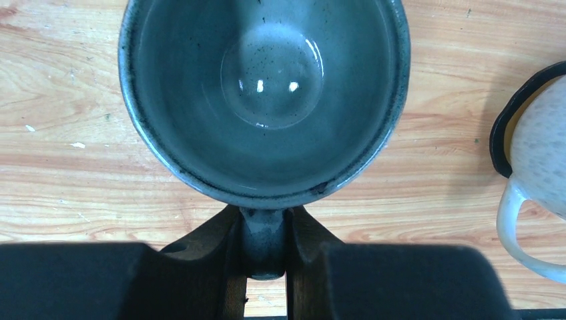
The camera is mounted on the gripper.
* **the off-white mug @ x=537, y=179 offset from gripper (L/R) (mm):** right: 151
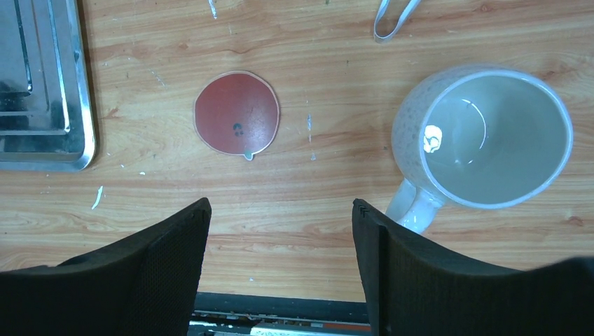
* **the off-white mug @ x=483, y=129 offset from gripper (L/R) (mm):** right: 158
